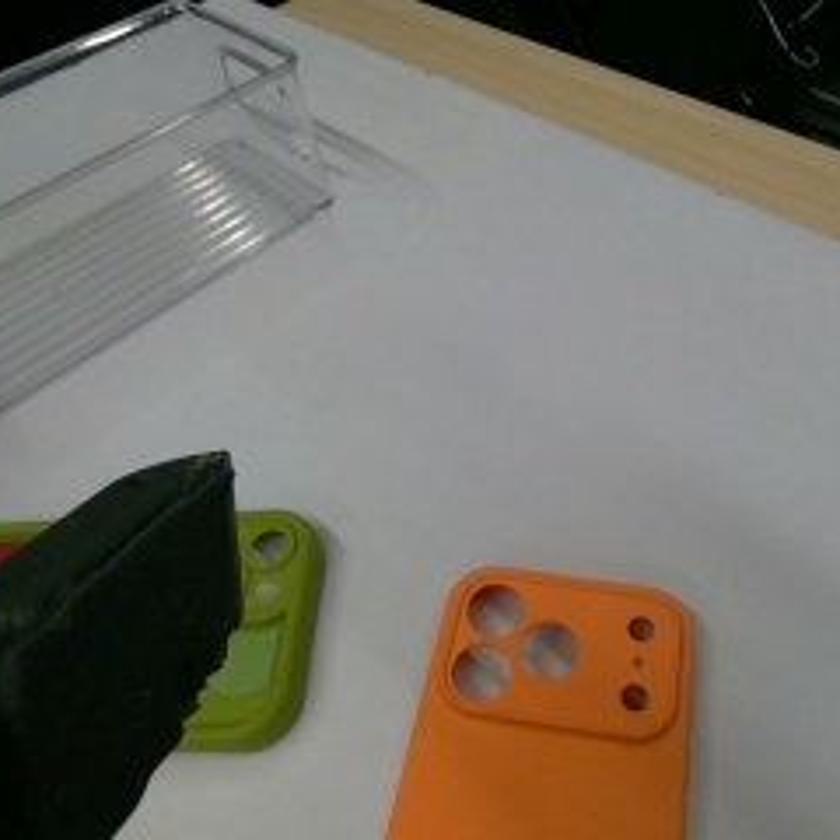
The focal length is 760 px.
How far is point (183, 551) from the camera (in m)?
0.072
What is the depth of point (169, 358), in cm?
32.1
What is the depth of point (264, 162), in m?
0.397
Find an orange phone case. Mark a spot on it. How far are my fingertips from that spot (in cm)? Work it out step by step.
Where the fingertips would meet: pixel (588, 464), depth ≈ 11.2 cm
Orange phone case: pixel (547, 757), depth ≈ 20.3 cm
Ahead = object depth - fingertip depth = 20.3 - 11.2 = 9.1 cm
Right of the fingertips ≈ -0.4 cm
Down from the fingertips ≈ 8.4 cm
Straight-line distance = √(ahead² + right² + down²) = √(9.1² + (-0.4)² + 8.4²) = 12.4 cm
